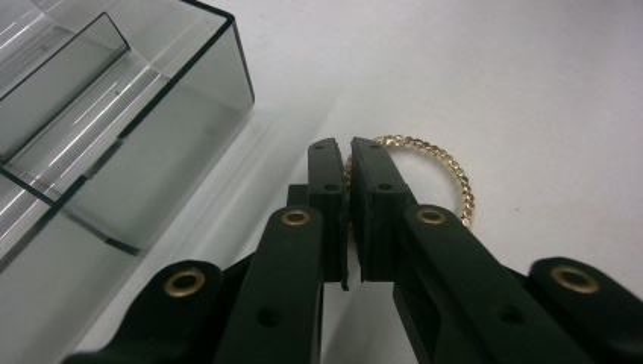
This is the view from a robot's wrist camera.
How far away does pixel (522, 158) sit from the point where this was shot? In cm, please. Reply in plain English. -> Pixel (522, 158) lies at roughly 11.5 cm from the camera.
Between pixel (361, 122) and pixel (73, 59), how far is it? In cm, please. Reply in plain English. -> The vector from pixel (73, 59) to pixel (361, 122) has a length of 10.4 cm.
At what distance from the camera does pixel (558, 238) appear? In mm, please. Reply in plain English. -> In camera coordinates, pixel (558, 238) has a depth of 103 mm.
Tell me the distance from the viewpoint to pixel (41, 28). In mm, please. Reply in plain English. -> Relative to the camera, pixel (41, 28) sits at a depth of 147 mm.
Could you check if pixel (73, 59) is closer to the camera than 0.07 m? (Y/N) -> N.
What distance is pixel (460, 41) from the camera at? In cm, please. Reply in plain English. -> Pixel (460, 41) is at a depth of 13.9 cm.
